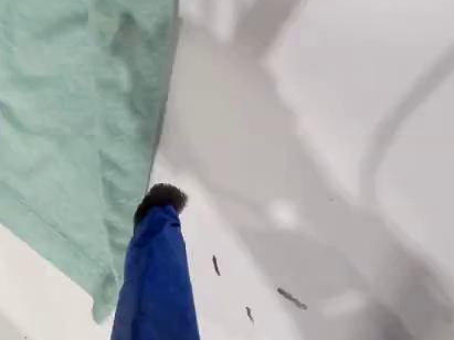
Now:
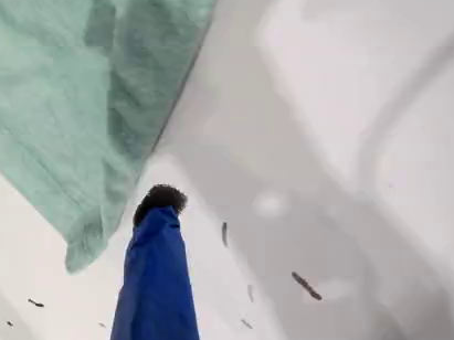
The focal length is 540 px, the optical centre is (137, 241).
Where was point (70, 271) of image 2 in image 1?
[97, 322]
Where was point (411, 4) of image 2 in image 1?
[294, 42]
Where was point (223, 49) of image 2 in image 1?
[177, 106]
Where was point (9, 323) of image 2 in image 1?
out of view
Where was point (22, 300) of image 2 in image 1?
out of view
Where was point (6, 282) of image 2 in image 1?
out of view
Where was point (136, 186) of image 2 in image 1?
hidden
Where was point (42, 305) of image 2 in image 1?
out of view
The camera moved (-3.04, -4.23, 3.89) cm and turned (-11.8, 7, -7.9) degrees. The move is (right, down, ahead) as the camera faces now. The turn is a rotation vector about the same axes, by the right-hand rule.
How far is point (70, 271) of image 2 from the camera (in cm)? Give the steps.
Same point in image 1: (97, 322)
Lens distortion: small
Without the rotation = (97, 322) rotated by (11.8, -7, 7.9) degrees = (27, 200)
Shift in y = 200 - 271 = -71 px
Pixels from centre = 200 - 241 = -41 px
Depth = (focal length * move down - pixels from centre * move ahead) / shift = (540 * (-4.23) - (-41) * 3.89) / (-71) = (-2284.2 - (-159.49)) / (-71) = -2124.71 / (-71) = 29.9 cm
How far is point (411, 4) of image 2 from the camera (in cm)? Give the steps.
Same point in image 1: (294, 42)
Lens distortion: small
Without the rotation = (294, 42) rotated by (11.8, -7, 7.9) degrees = (272, -66)
Shift in x = 272 - 411 = -139 px
Pixels from centre = 272 - 137 = 135 px
Depth = (focal length * move right - pixels from centre * move ahead) / shift = (540 * (-3.04) - 135 * 3.89) / (-139) = (-1641.6 - 525.15) / (-139) = -2166.75 / (-139) = 15.6 cm
